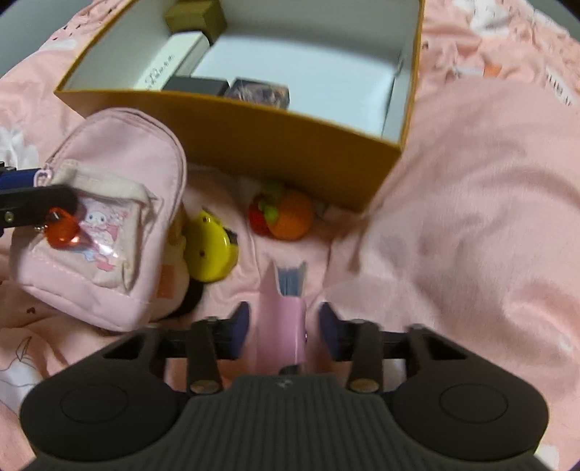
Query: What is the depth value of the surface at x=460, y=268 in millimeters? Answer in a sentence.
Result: It's about 118 mm away.
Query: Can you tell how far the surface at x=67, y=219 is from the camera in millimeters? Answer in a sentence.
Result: Its depth is about 97 mm.
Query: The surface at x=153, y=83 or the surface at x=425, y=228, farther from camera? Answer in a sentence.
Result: The surface at x=153, y=83 is deeper.
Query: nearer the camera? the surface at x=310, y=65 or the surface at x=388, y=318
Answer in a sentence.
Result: The surface at x=388, y=318 is in front.
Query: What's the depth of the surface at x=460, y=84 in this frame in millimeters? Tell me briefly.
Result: Estimated at 180 mm.
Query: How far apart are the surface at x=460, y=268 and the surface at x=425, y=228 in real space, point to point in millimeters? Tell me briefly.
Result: approx 32 mm
